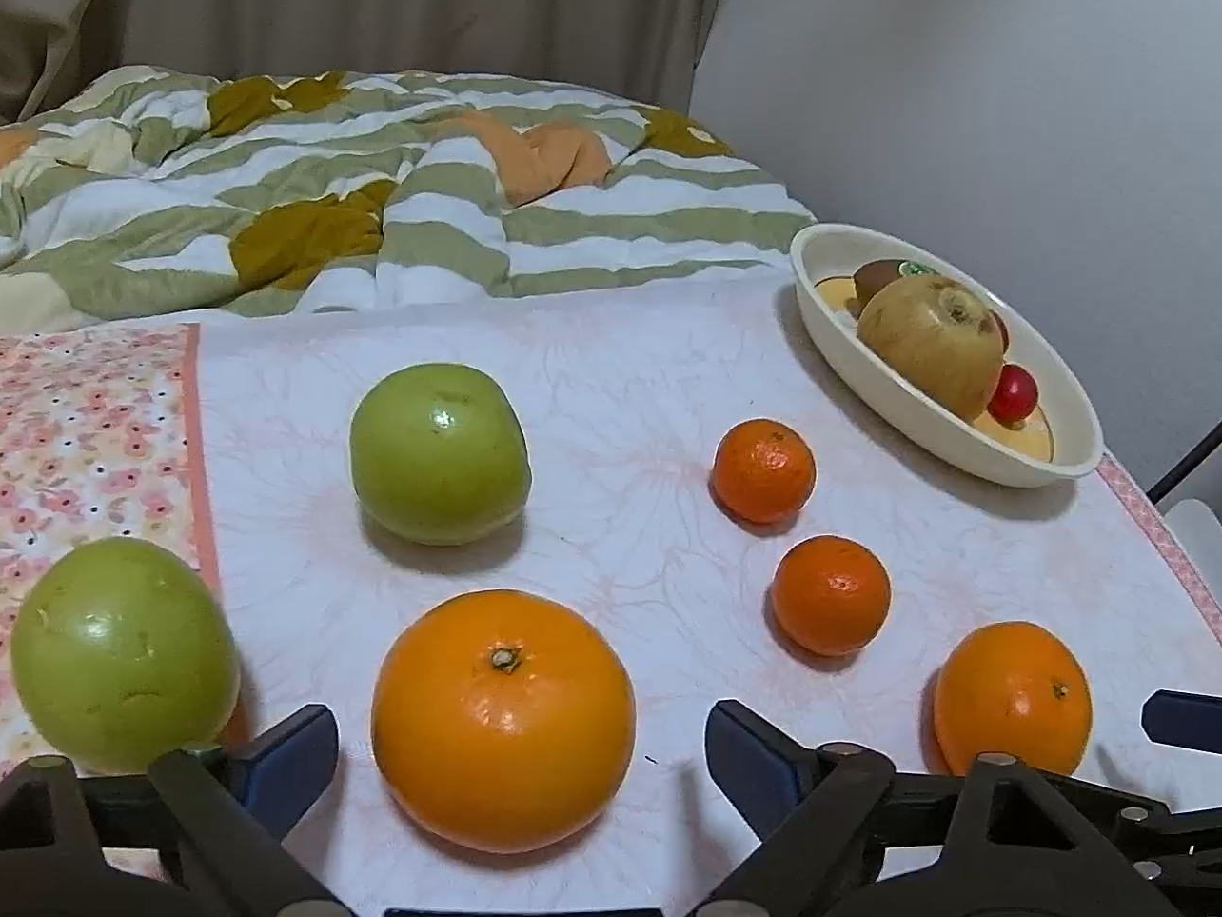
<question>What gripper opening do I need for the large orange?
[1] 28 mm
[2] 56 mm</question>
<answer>2</answer>
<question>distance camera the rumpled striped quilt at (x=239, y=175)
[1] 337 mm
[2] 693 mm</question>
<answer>2</answer>
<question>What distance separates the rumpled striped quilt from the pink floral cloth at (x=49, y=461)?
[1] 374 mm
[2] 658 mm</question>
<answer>2</answer>
